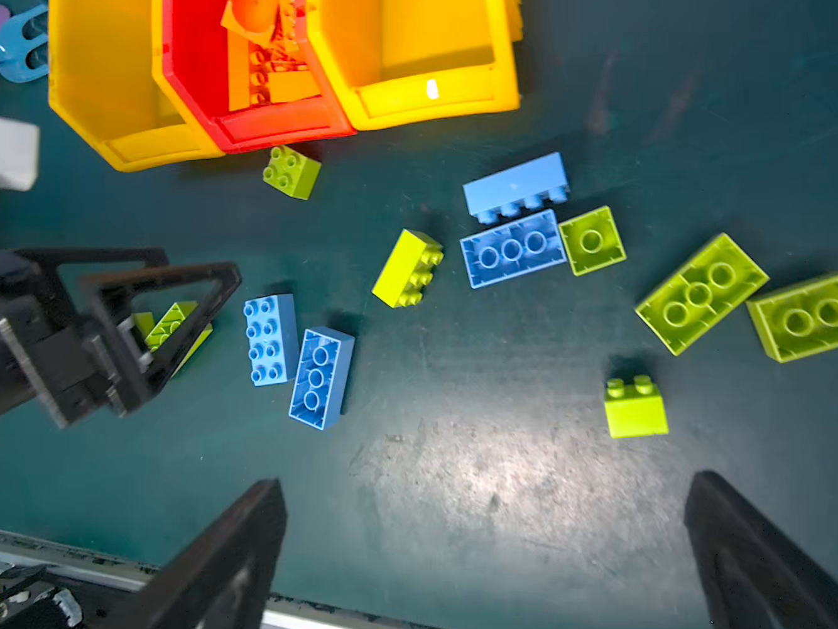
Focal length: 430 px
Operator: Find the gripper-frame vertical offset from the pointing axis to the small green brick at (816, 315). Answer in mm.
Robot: Down: 38 mm
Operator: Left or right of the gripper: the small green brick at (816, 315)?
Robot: Right
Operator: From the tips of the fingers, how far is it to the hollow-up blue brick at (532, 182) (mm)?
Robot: 199 mm
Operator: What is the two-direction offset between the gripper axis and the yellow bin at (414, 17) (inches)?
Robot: Left: 1.4 in; up: 3.8 in
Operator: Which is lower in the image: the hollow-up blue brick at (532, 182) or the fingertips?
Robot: The fingertips
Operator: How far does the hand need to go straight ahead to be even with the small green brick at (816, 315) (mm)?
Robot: 125 mm
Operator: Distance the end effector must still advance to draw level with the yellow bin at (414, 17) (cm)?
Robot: 30.4 cm
